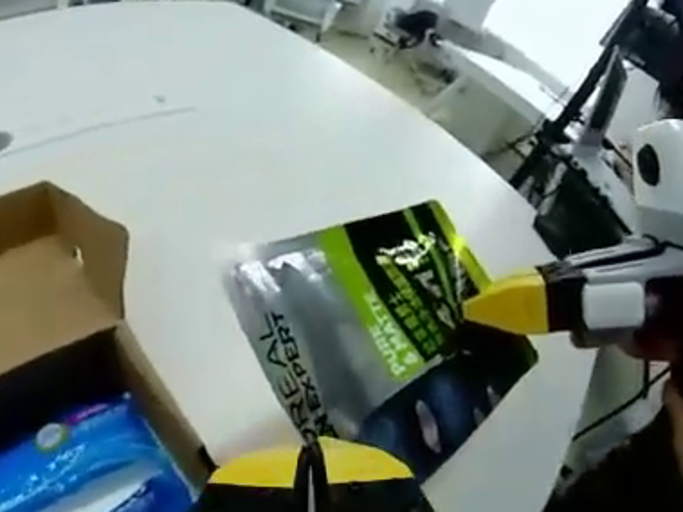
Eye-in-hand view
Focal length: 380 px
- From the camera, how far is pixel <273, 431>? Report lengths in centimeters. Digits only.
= 21.8
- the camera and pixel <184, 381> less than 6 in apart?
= No.
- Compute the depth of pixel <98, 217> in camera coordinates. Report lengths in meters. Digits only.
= 0.146
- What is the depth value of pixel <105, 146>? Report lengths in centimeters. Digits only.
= 32.4
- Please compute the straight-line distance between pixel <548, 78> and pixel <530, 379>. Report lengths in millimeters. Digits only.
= 4785
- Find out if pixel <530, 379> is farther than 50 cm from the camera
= No.
